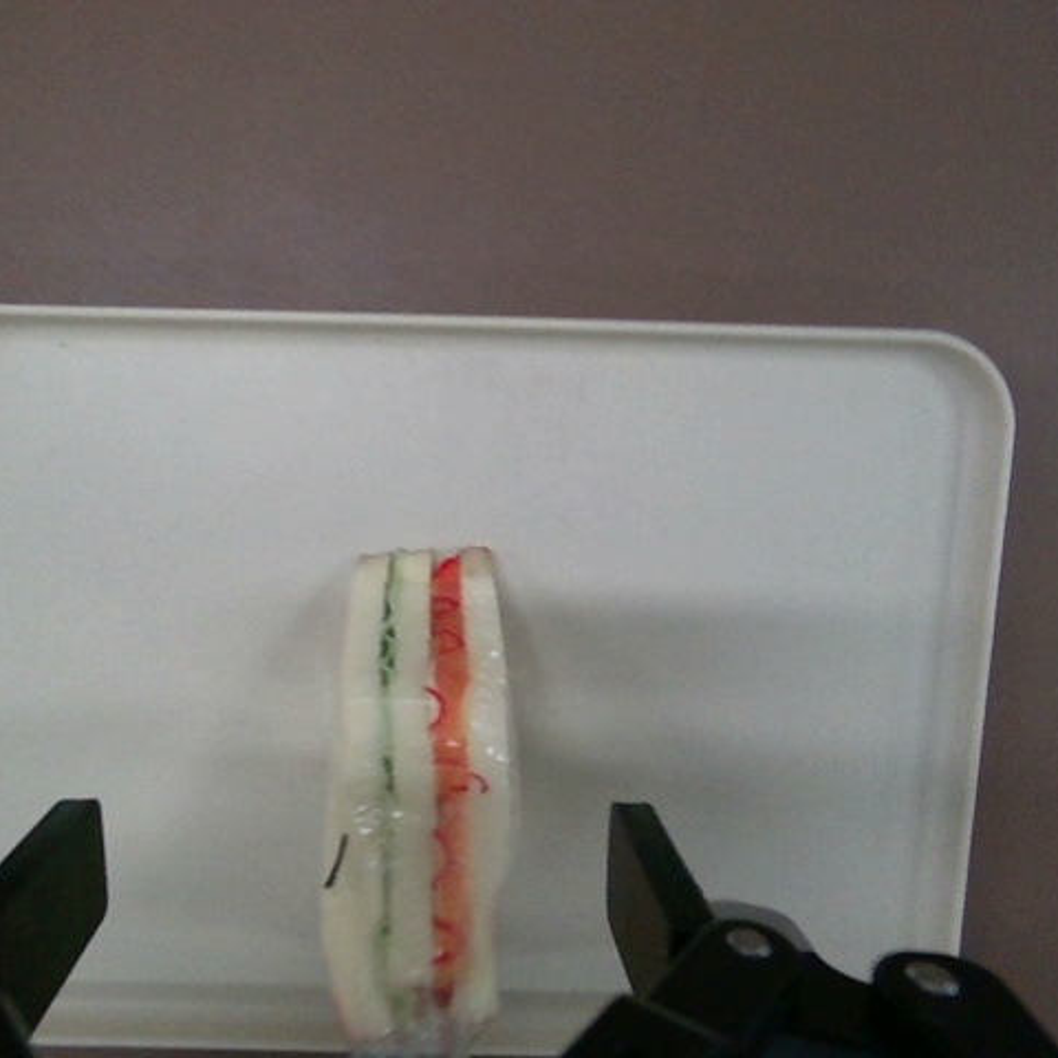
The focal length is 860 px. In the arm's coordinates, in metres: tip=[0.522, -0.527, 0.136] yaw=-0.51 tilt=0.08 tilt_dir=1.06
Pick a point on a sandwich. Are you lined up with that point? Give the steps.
Sandwich: at (426, 794)
Spot straight below the gripper: (383, 693)
Offset right in the picture ≈ 0.012 m
Offset up in the picture ≈ -0.023 m
Picture right, in the arm's axes = (cos(yaw), sin(yaw)) = (cos(-0.51), sin(-0.51)) = (0.873, -0.488)
Picture up, in the arm's axes = (-sin(yaw), cos(yaw)) = (0.488, 0.873)
Move = offset right · picture right + offset up · picture up = 0.012 · (0.873, -0.488) + (-0.023) · (0.488, 0.873) = (-0.001, -0.026) m
New position = tip + move = (0.522, -0.527) + (-0.001, -0.026) = (0.521, -0.553) m
Distance to move = √((-0.001)² + (-0.026)²) = 0.026 m
Lined up (within 0.02 m)? 0.026 ≥ 0.02, so no
